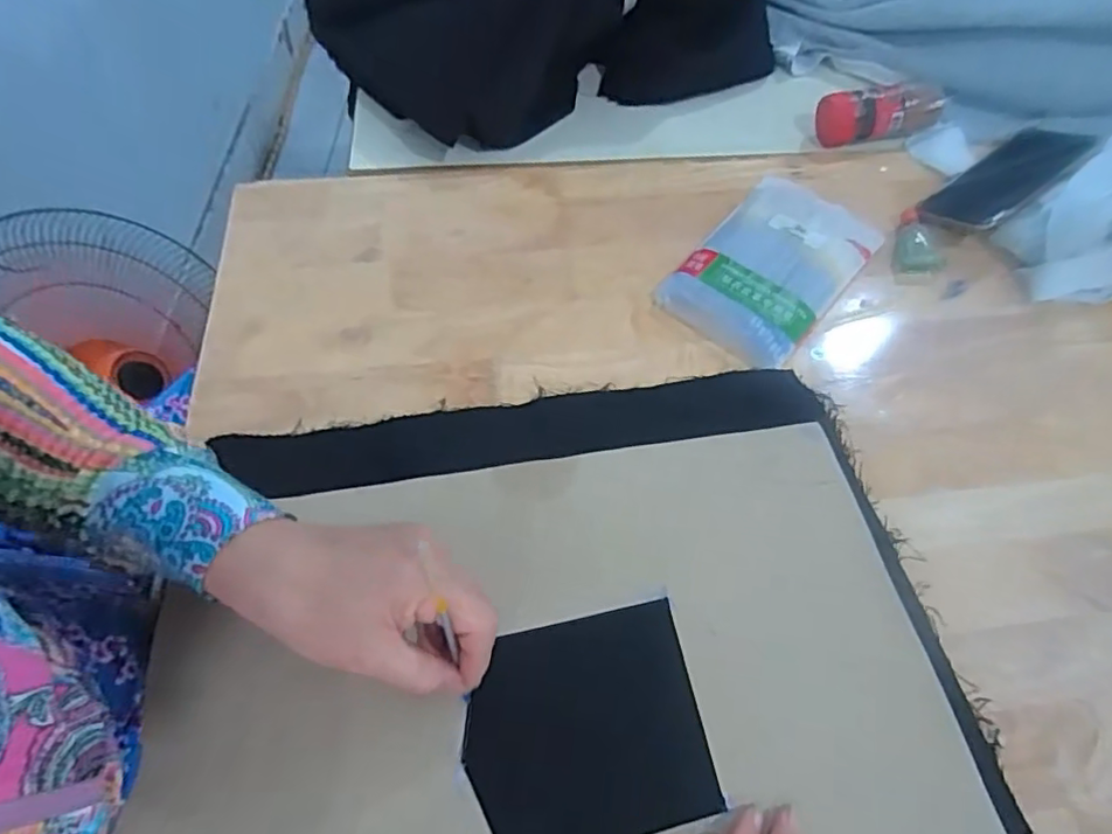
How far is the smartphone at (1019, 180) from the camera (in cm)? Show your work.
Opposite edges: (939, 228), (1077, 134)
Real size across the view ≈ 13.8 cm
Apparent size = √((1077 − 939)² + (228 − 134)²) = 167 px
Focal length ≈ 670 px
Depth = focal length × real size ÷ apparent size = 670 × 13.8 ÷ 167 = 55.4 cm
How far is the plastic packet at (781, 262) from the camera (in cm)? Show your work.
Opposite edges: (825, 199), (709, 340)
Real size across the view ≈ 14.3 cm
Apparent size = √((825 − 709)² + (340 − 199)²) = 183 px
Depth = focal length × real size ÷ apparent size = 670 × 14.3 ÷ 183 = 52.4 cm
